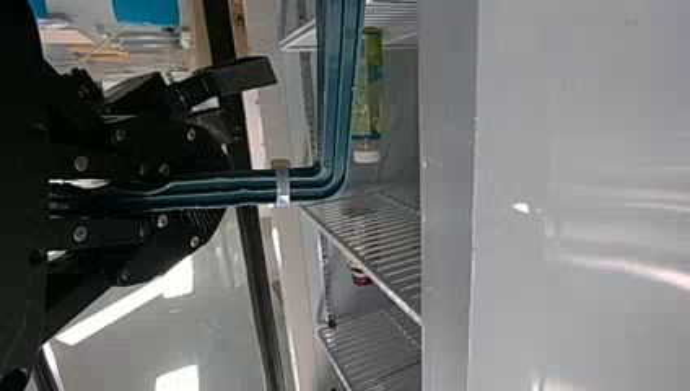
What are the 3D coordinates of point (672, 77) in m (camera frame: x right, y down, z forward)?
(0.179, -0.064, 0.191)

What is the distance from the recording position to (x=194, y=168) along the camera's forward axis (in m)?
0.13

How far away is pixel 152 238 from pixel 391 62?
63.4 cm

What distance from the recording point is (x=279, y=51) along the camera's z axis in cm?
58.4

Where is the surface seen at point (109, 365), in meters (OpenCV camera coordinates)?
(-0.457, 0.333, 0.676)

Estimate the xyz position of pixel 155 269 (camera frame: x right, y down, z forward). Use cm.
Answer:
(-6.8, 2.7, 12.5)

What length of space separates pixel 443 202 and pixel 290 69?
496 mm

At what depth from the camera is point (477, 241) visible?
0.17 meters

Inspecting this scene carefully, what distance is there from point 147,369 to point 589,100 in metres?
0.83

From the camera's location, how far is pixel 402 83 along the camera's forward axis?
695mm

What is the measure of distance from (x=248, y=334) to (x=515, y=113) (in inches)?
28.23

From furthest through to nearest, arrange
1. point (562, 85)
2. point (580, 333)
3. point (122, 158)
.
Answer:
point (580, 333) → point (562, 85) → point (122, 158)

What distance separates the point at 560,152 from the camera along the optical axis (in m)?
0.18

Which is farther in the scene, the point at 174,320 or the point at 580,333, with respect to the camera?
the point at 174,320

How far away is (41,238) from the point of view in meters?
0.08

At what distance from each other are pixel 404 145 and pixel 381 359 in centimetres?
42.0

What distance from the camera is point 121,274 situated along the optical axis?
0.11 metres

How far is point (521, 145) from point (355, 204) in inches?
19.45

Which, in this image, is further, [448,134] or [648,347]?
[648,347]

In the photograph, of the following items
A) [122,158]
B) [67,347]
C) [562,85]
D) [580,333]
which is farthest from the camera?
[67,347]

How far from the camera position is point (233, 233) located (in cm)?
66.8

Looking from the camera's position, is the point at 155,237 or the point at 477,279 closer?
the point at 155,237

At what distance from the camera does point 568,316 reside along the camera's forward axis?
0.21 metres
